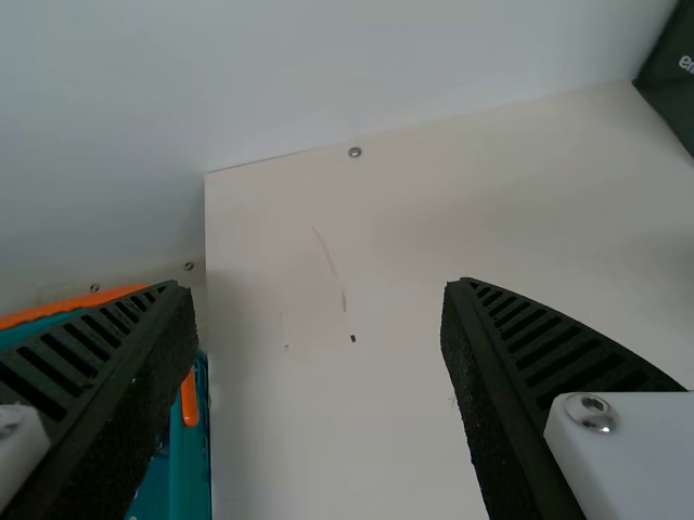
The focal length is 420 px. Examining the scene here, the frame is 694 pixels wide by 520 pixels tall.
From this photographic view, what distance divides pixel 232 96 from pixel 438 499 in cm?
38.2

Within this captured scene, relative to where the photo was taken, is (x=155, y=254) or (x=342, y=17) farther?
(x=155, y=254)

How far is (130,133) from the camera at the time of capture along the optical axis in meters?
0.413

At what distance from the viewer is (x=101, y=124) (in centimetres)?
39.8

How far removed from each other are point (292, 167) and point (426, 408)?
282mm

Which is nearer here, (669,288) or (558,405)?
(558,405)

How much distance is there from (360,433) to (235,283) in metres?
0.179

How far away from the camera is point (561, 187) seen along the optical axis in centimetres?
41.0

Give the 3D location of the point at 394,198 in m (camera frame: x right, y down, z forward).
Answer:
(0.048, -0.055, 0.428)

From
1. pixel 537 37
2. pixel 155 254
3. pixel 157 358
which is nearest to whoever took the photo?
pixel 157 358

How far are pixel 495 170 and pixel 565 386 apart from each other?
1.259 ft

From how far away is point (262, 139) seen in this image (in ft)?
1.475

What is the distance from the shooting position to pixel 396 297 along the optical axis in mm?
377

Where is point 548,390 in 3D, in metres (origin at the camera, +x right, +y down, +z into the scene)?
(0.037, 0.025, 0.077)

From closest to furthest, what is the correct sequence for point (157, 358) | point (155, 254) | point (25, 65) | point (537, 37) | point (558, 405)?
1. point (558, 405)
2. point (157, 358)
3. point (25, 65)
4. point (537, 37)
5. point (155, 254)

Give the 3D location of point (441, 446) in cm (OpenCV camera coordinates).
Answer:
(7.1, 14.5, 31.6)

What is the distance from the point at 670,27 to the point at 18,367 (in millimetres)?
549

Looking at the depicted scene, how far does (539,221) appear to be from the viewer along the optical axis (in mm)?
396

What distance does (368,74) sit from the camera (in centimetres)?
40.7

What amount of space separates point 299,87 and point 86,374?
370 millimetres

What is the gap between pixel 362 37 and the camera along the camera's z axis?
37.4 cm

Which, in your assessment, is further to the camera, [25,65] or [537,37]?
[537,37]

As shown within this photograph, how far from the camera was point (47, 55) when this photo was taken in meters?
0.338
